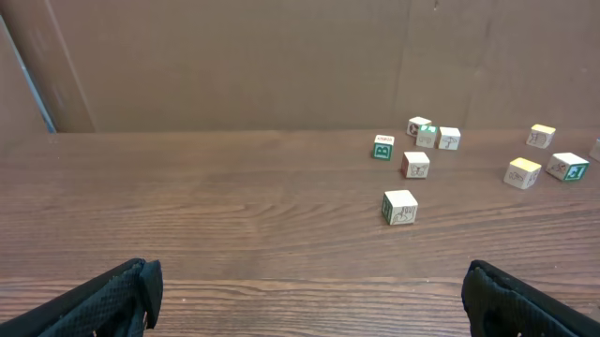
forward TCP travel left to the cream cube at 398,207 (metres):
0.222
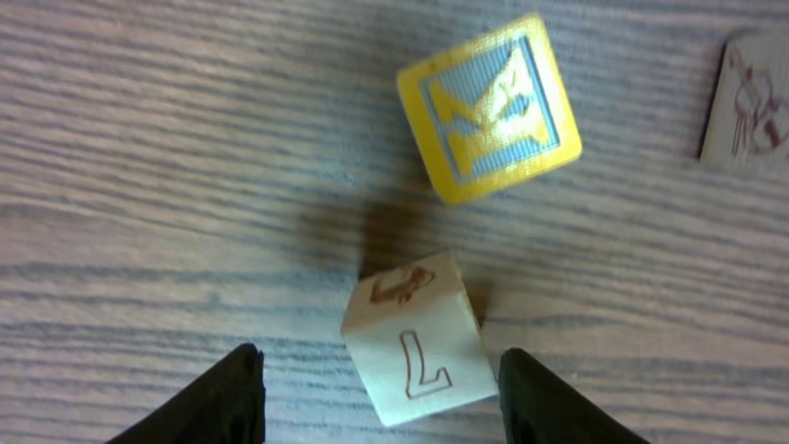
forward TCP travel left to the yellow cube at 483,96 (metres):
0.010
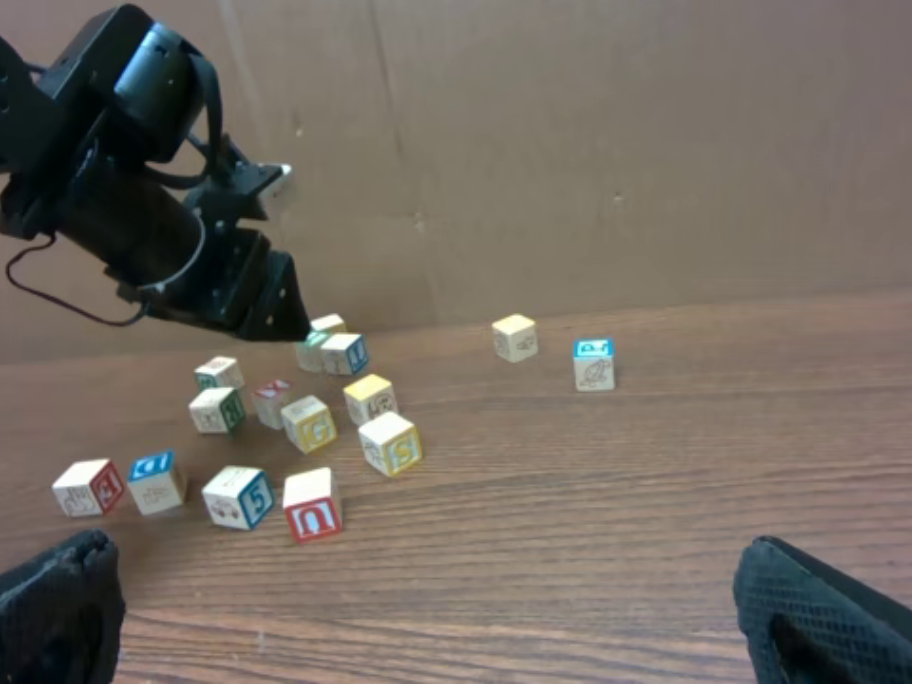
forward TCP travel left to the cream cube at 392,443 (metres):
0.285
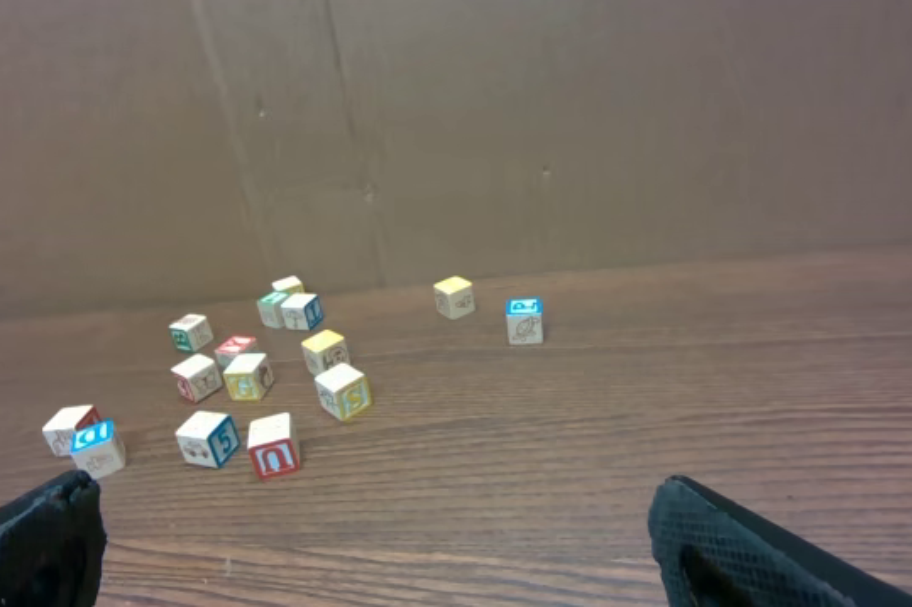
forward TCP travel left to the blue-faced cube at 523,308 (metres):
0.360
